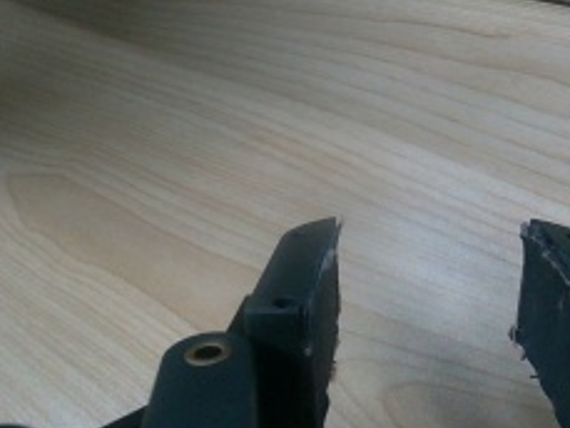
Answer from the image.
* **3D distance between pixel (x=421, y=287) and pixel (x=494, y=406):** 36 mm
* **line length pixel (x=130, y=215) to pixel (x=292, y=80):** 75 mm
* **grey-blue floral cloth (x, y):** Not in this picture
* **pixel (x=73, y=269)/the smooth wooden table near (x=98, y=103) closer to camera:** Pixel (x=73, y=269)
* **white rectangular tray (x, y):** Not in this picture
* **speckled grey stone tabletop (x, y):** Not in view
